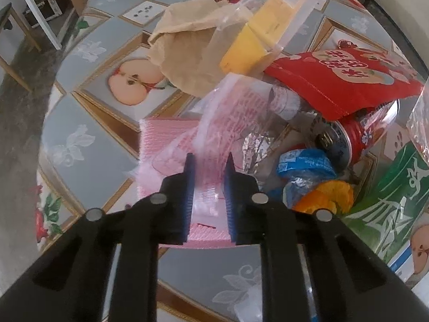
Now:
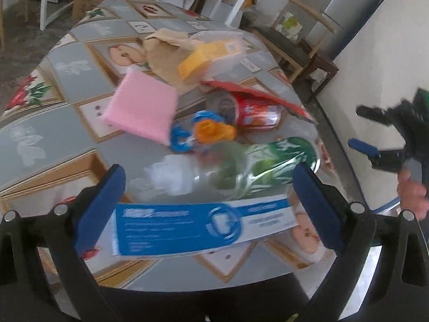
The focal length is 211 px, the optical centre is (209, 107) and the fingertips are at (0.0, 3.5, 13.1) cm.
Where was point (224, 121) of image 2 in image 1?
[332, 171]
